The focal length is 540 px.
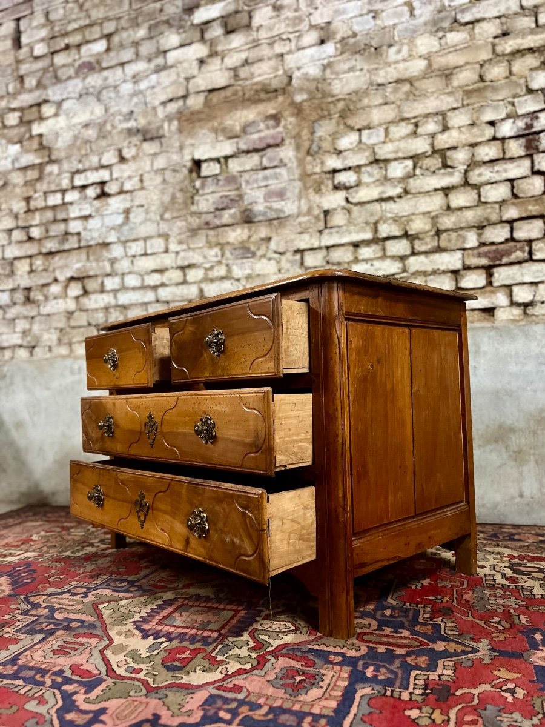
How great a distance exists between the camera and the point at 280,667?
4.27ft

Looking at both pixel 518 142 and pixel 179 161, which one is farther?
pixel 179 161

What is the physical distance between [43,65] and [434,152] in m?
2.92

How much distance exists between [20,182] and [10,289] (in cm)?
80

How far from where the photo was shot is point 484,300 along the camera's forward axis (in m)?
2.72

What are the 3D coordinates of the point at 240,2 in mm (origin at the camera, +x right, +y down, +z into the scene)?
(-194, -2197, 3270)

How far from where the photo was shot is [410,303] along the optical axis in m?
1.73

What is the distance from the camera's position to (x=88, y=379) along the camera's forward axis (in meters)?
2.30

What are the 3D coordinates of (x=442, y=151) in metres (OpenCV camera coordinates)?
(0.89, -1.11, 2.80)

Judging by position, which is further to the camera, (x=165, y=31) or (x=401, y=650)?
(x=165, y=31)

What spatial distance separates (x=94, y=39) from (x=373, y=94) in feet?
6.87

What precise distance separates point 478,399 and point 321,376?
1.59 metres

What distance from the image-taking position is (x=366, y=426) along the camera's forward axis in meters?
1.53

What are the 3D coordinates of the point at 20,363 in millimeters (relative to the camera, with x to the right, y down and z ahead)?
(-1803, 2, 3846)

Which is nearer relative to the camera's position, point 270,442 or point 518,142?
point 270,442

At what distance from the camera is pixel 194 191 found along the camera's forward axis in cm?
340

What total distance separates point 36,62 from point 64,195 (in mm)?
1031

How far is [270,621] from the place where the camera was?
1567 millimetres

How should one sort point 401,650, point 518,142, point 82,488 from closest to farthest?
point 401,650 < point 82,488 < point 518,142

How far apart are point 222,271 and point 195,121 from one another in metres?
0.99

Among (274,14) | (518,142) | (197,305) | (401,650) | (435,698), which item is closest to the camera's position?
(435,698)

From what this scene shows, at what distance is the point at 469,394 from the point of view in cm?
199

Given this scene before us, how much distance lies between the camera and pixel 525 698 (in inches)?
44.9
